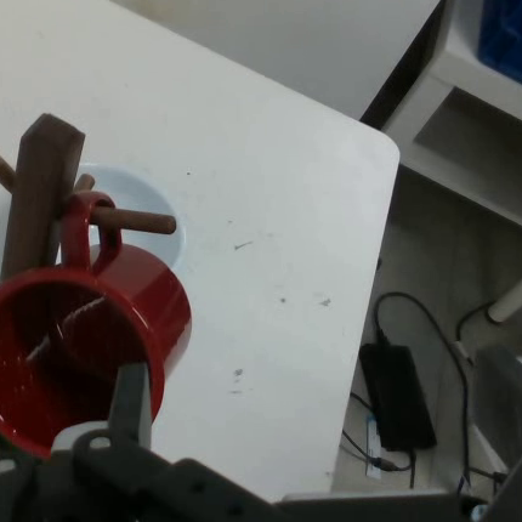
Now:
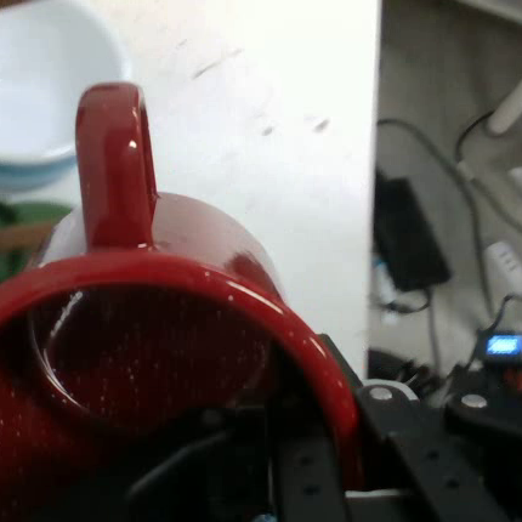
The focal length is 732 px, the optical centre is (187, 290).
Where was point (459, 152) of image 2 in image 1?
[459, 332]
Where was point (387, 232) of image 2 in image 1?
[383, 393]
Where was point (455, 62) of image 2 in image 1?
[466, 253]
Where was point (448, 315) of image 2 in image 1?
[428, 479]
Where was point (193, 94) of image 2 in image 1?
[230, 263]
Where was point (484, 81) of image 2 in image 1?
[490, 274]
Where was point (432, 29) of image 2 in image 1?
[449, 221]
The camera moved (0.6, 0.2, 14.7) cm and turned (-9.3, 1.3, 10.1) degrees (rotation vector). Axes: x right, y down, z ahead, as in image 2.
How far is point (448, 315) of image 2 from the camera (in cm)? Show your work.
Match in image 1: (428, 479)
Lens distortion: small
Without the rotation = (428, 479) rotated by (9.3, -1.3, -10.1) degrees = (423, 314)
Parallax in x = 423 - 448 = -25 px
Pixels from centre = 423 - 187 = 236 px
Depth = (focal length × move right - pixels from centre × move ahead) / parallax = (732 × 0.6 - 236 × 14.7) / (-25) = (439.2 - 3469.2) / (-25) = -3030 / (-25) = 121.2 cm
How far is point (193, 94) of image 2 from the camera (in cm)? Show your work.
Match in image 1: (230, 263)
Lens distortion: small
Without the rotation = (230, 263) rotated by (9.3, -1.3, -10.1) degrees = (198, 137)
Parallax in y = 137 - 94 = 43 px
Pixels from centre = 137 - 290 = -153 px
Depth = (focal length × move down - pixels from centre × move ahead) / parallax = (732 × 0.2 - (-153) × 14.7) / 43 = (146.4 - (-2249.1)) / 43 = 2395.5 / 43 = 55.7 cm
